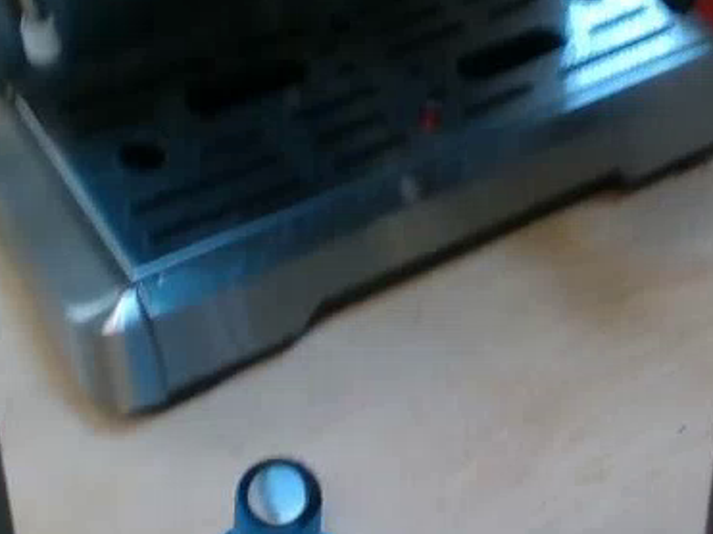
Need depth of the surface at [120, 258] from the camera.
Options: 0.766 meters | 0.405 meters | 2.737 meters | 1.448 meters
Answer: 0.405 meters
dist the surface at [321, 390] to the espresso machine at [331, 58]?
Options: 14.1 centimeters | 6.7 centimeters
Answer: 14.1 centimeters
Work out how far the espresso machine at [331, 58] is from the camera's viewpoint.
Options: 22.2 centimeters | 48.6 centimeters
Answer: 48.6 centimeters
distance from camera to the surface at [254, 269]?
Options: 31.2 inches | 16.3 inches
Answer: 16.3 inches
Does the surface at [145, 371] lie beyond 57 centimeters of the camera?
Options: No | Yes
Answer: No
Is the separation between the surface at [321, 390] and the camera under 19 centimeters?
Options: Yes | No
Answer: No
